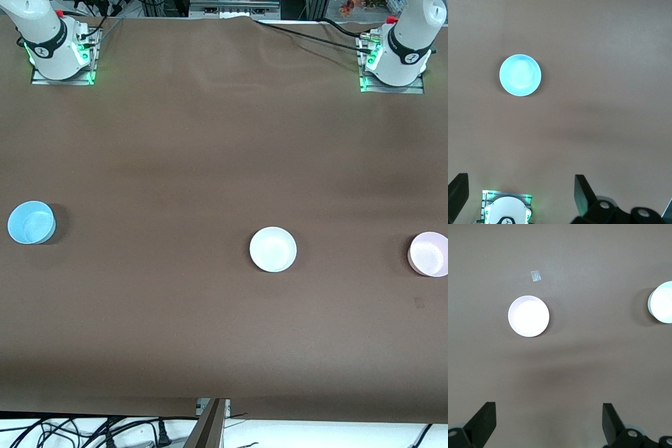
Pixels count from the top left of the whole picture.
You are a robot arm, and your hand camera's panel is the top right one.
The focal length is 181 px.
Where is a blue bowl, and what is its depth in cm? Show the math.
Position in the image: (520, 75)
Opposite edges: (499, 75), (541, 75)
Size in pixels = 541 − 499 = 42 px
Physical size ≈ 12.3 cm
Distance from the camera = focal length × physical size ÷ size in pixels = 181 × 12.3 ÷ 42 = 53.0 cm
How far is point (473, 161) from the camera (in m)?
0.66
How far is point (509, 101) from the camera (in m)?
0.59
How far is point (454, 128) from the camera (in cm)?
61.4
